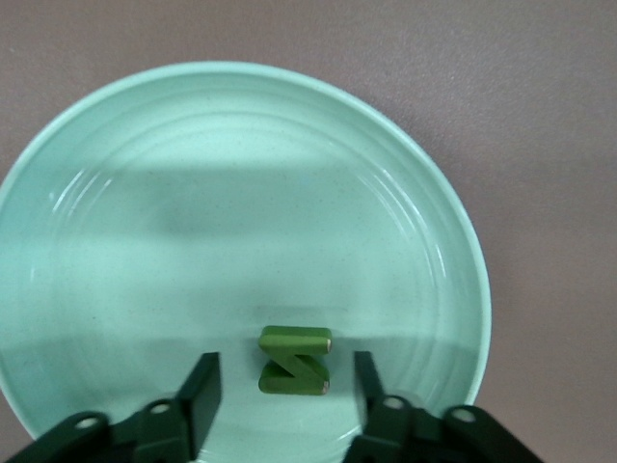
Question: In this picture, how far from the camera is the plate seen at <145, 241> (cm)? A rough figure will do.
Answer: About 16 cm from the camera.

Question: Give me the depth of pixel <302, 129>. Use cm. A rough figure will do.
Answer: The depth is 14 cm.

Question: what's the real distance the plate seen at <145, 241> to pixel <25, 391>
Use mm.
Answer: ~81 mm

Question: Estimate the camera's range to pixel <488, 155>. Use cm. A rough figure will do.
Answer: 15 cm.

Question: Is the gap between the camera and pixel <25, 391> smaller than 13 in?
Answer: Yes.

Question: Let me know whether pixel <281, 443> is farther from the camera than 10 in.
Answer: No.

